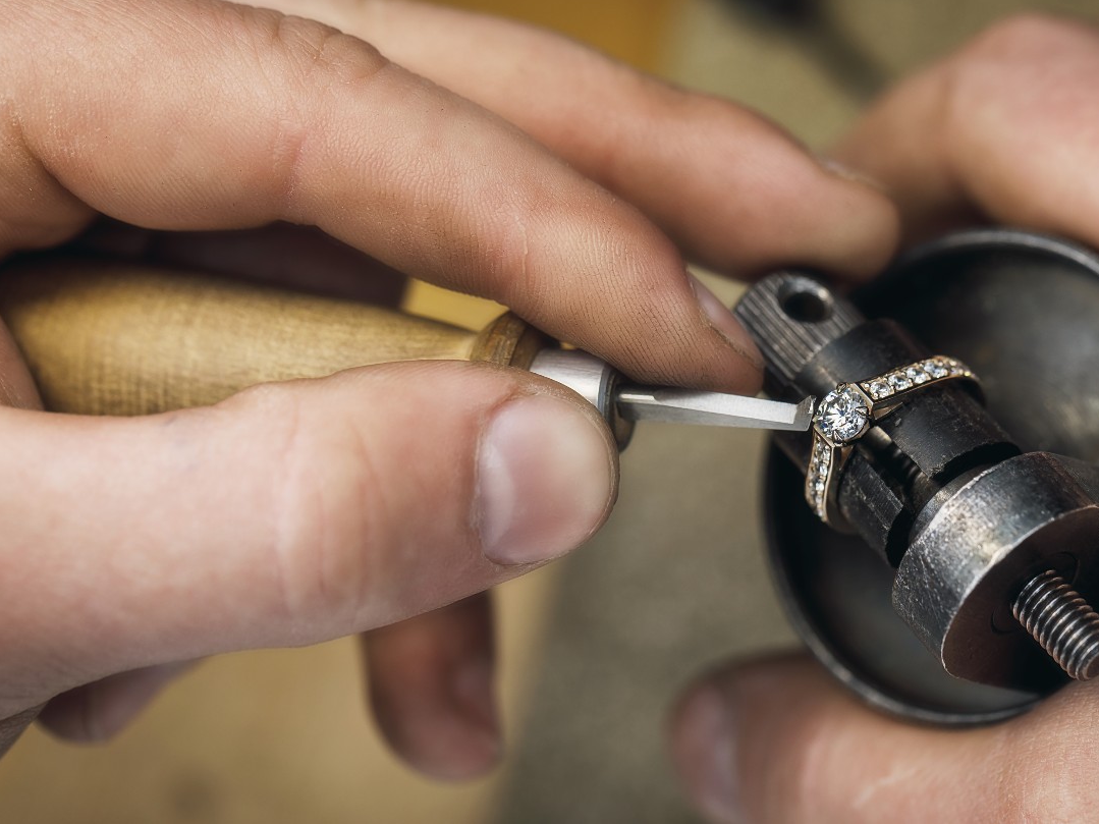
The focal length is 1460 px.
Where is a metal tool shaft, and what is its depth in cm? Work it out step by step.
Position in the image: (712, 409)
Opposite edges: (616, 399), (812, 418)
Apparent size = sqrt((812 - 616)^2 + (418 - 399)^2) = 197 px
True size ≈ 2.1 cm
Depth = focal length * true size / apparent size = 1460 * 2.1 / 197 = 15.6 cm
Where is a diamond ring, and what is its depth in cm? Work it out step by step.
Position in the image: (861, 418)
Opposite edges: (804, 490), (950, 358)
Apparent size = sqrt((950 - 804)^2 + (490 - 358)^2) = 197 px
True size ≈ 2.0 cm
Depth = focal length * true size / apparent size = 1460 * 2.0 / 197 = 14.8 cm
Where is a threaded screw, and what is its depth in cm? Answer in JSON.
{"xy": [1065, 625], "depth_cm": 13.7}
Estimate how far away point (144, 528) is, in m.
0.132
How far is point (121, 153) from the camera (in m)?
0.153
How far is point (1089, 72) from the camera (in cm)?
18.3
